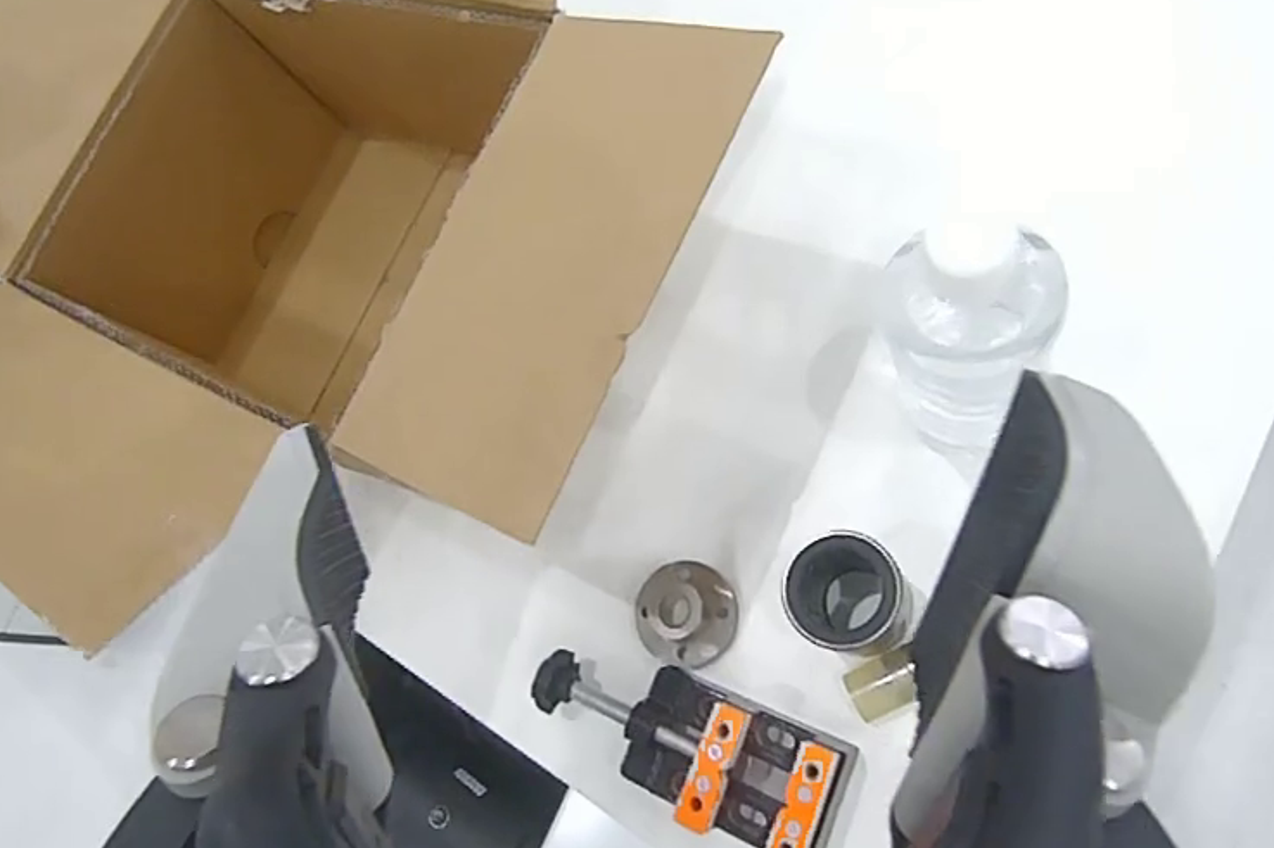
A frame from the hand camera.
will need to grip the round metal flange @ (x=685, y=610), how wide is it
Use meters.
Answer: 0.054 meters.
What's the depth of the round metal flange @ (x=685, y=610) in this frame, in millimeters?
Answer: 435 millimeters.
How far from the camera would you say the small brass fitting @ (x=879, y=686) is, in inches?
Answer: 15.0 inches.
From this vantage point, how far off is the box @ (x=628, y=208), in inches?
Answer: 13.2 inches.
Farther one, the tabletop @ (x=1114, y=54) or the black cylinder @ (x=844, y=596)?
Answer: The tabletop.
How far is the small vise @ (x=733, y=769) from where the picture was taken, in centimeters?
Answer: 39.0 centimeters.
